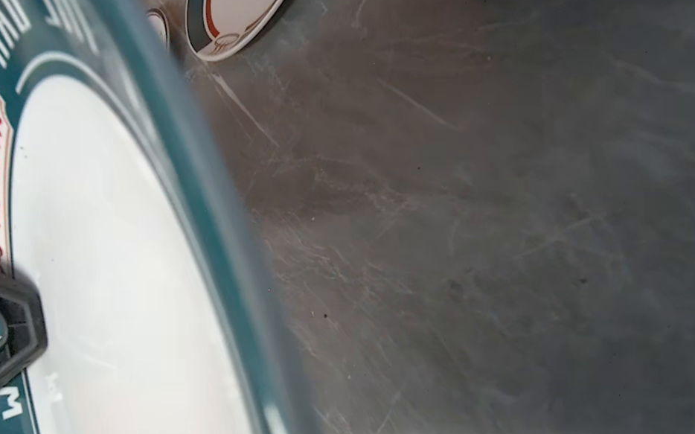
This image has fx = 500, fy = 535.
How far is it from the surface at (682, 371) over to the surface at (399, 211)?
approx 4.7 in
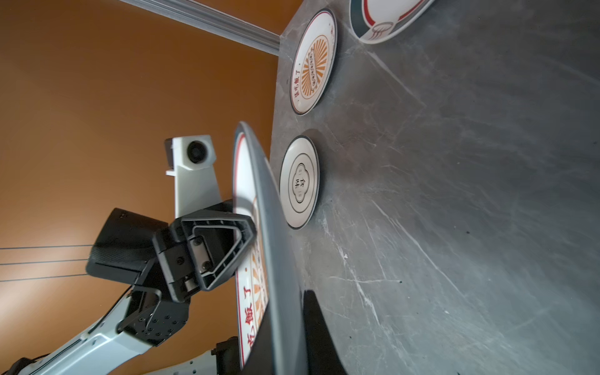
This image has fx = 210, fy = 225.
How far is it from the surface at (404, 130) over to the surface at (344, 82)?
approx 5.9 in
